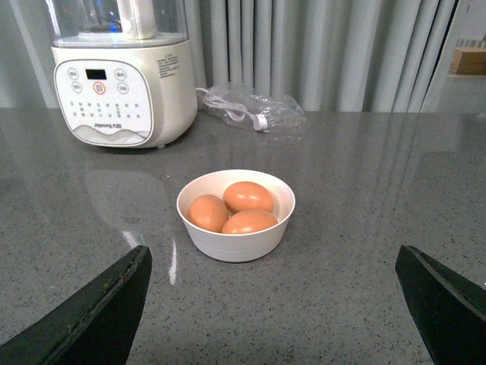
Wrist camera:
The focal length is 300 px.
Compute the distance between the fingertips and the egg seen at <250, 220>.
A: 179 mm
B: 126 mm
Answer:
A
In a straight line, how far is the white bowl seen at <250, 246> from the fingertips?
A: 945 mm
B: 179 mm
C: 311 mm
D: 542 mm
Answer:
B
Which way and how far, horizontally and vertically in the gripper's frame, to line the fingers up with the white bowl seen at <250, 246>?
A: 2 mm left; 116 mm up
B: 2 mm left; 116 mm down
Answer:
B
